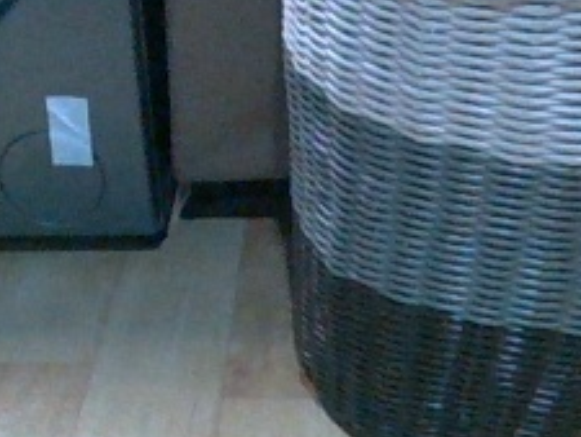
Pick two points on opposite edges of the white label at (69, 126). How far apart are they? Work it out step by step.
Physical size ≈ 7.1 cm
Endpoints: (66, 98), (74, 167)
Apparent size = √((74 − 66)² + (167 − 98)²) = 69 px
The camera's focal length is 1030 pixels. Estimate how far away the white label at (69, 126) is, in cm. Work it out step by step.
Distance = focal length × physical size / apparent size = 1030 × 7.1 / 69 = 106.0 cm
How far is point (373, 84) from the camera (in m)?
0.691
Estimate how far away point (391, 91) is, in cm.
68.4
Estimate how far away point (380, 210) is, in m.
0.735
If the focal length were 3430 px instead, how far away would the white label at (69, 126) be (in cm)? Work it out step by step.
Distance = focal length × physical size / apparent size = 3430 × 7.1 / 69 = 352.9 cm
